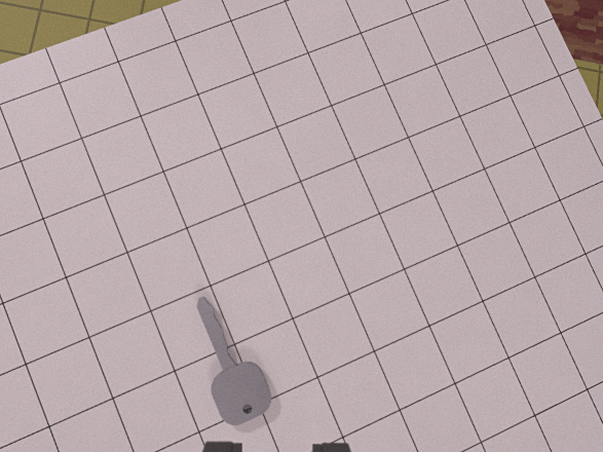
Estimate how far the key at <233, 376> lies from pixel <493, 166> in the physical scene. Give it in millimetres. 156mm
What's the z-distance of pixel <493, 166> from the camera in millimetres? 206mm
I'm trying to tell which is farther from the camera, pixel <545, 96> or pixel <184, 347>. pixel <545, 96>
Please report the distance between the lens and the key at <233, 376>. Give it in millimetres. 181mm
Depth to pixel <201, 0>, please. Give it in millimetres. 203mm
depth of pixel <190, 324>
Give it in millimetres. 186mm
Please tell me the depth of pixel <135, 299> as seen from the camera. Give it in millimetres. 185mm
